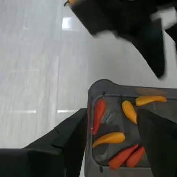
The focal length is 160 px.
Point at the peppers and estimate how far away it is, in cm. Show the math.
Location: (121, 137)
Edge pixels: (94, 141), (124, 136)
Size in the image = sqrt((124 - 94)**2 + (141 - 136)**2) = 30 px
Real size ~ 5.0 cm
Depth = focal length * real size / size in the image = 160 * 5.0 / 30 = 26.7 cm
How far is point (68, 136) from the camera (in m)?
0.067
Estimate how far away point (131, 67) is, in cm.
29.9
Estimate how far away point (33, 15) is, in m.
0.308
